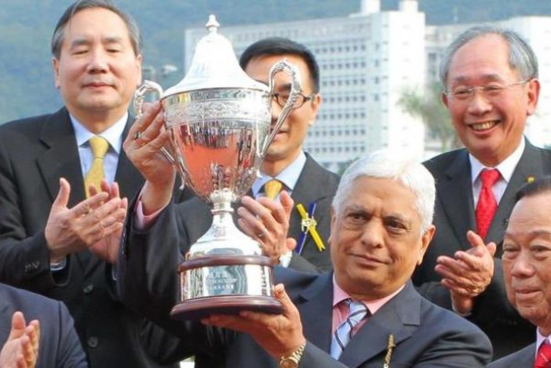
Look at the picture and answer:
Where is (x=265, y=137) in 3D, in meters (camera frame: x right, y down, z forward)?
(-0.04, -0.16, 10.90)

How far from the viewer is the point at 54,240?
1270cm

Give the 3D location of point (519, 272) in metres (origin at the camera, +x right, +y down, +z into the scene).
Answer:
(0.87, 0.31, 11.23)

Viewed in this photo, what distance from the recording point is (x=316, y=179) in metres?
13.8

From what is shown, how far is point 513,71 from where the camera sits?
13.7m

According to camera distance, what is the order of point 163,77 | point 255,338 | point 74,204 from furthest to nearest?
point 163,77
point 74,204
point 255,338

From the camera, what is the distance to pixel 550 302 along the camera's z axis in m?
11.2

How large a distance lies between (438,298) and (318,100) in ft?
5.78

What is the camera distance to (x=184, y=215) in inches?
512

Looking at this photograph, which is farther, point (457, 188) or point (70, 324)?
point (457, 188)

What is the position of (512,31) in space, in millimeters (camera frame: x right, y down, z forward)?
(1063, -684, 14135)

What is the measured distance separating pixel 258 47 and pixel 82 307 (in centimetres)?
170

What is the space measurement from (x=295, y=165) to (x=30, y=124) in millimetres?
1180

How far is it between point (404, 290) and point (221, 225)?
1.23 meters

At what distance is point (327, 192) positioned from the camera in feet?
45.2

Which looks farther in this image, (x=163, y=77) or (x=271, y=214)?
(x=163, y=77)

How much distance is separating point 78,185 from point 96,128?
0.34 meters

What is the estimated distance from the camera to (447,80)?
13868mm

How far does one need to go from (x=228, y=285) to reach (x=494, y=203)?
3.37 meters

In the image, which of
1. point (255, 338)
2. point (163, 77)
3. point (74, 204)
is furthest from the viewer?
point (163, 77)

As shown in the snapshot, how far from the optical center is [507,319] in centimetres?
1293

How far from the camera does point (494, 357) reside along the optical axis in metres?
13.0

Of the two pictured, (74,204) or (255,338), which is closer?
(255,338)
